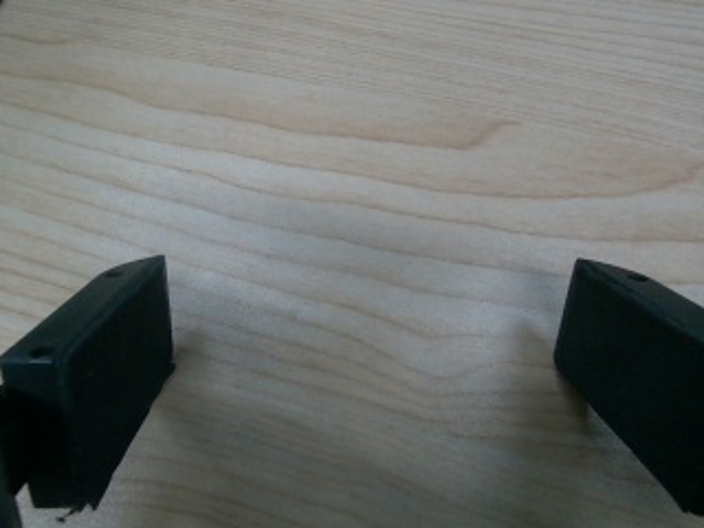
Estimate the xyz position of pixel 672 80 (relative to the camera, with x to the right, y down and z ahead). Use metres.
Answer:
(0.093, -0.053, 0.145)

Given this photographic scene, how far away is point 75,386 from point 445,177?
97 mm

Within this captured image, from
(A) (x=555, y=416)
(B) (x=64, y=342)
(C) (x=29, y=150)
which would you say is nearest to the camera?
(B) (x=64, y=342)

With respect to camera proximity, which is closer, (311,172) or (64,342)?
(64,342)

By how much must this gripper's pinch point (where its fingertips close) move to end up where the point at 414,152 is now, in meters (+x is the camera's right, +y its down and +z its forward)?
(0.016, -0.036, 0.015)

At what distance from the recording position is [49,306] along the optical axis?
0.102m

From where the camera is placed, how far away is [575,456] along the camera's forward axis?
3.76 inches

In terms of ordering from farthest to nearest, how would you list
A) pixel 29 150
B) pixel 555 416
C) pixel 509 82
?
pixel 509 82
pixel 29 150
pixel 555 416

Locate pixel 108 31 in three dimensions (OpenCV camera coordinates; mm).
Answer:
(-76, -73, 144)

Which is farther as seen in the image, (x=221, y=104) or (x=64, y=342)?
(x=221, y=104)

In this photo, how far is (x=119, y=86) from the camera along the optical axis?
134 millimetres

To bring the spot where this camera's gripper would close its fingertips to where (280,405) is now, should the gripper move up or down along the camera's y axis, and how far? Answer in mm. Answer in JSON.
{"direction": "down", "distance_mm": 22}

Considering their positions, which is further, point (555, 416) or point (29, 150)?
point (29, 150)

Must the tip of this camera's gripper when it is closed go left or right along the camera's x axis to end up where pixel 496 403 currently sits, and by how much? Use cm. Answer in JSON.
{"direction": "right", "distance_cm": 2.9}

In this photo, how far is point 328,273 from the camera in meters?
0.110

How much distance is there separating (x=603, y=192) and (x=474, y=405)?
0.217ft

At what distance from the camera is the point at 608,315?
0.080 meters

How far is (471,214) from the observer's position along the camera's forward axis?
0.394 feet

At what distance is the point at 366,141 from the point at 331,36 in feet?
0.143

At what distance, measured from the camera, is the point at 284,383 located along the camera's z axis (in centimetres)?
9.8

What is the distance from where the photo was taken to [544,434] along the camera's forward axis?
0.097m

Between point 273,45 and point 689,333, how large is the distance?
12.9 centimetres

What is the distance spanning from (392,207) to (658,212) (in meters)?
0.066

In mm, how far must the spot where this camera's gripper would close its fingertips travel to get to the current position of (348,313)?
8

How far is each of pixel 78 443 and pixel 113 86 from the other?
111 mm

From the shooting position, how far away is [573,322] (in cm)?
8.8

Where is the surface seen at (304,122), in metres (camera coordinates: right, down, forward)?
(-0.013, -0.039, 0.131)
